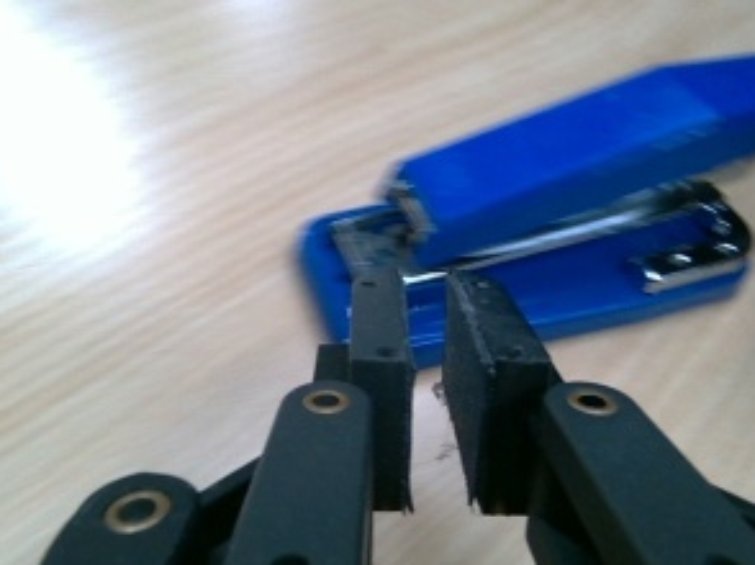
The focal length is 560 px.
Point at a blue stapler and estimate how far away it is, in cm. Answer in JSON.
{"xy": [558, 204], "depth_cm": 12.9}
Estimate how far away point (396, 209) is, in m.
0.145
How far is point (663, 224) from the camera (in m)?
0.165
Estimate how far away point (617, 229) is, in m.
0.154
